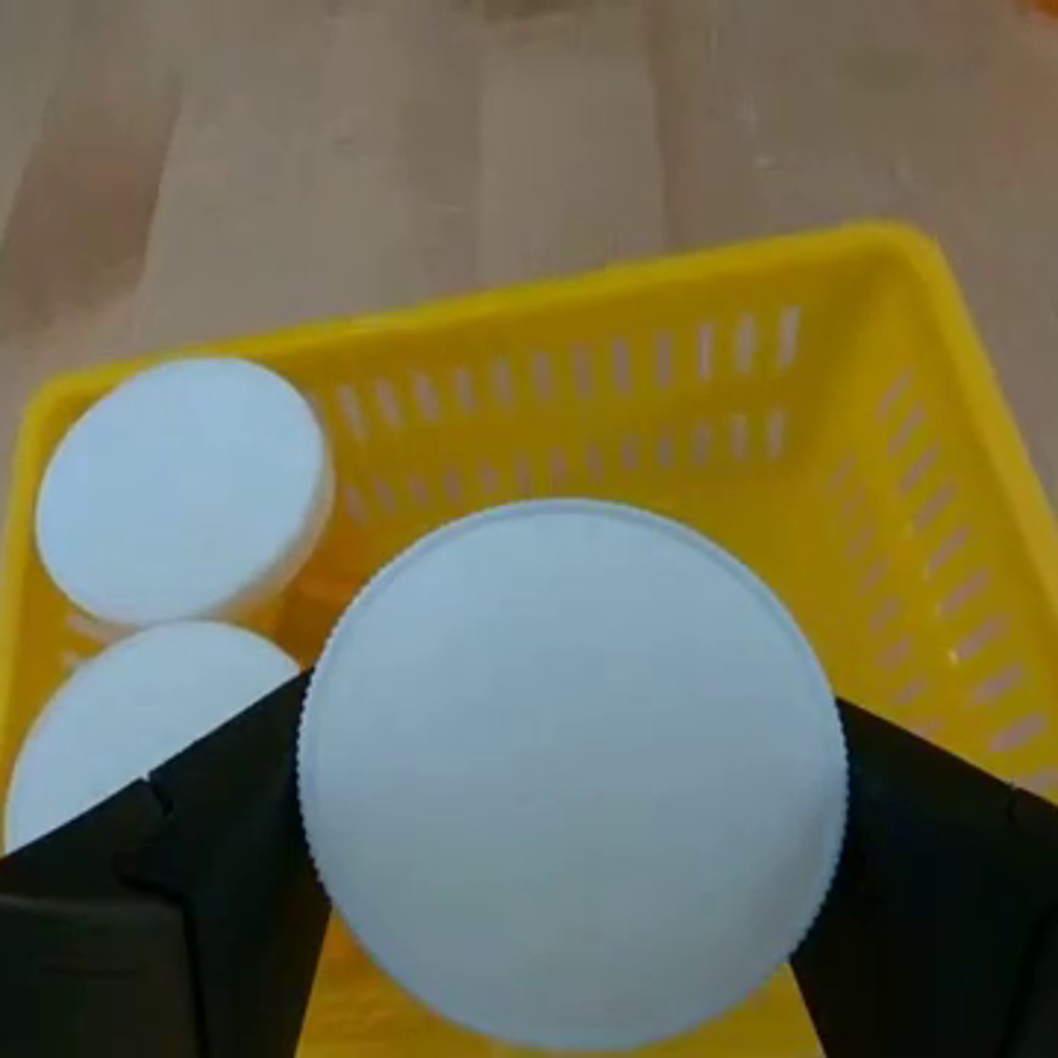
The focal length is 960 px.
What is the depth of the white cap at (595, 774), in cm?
8.0
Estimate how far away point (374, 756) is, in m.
0.080
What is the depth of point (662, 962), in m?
0.074
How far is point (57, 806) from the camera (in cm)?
11.7
